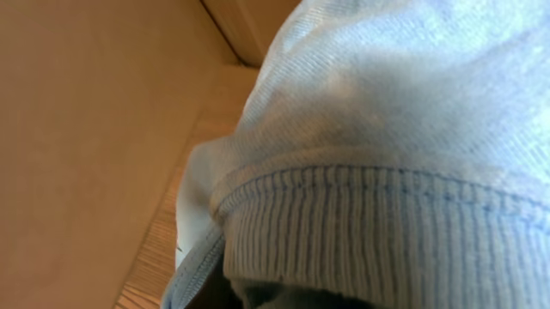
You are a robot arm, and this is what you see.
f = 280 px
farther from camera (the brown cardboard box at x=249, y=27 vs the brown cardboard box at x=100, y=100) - the brown cardboard box at x=249, y=27
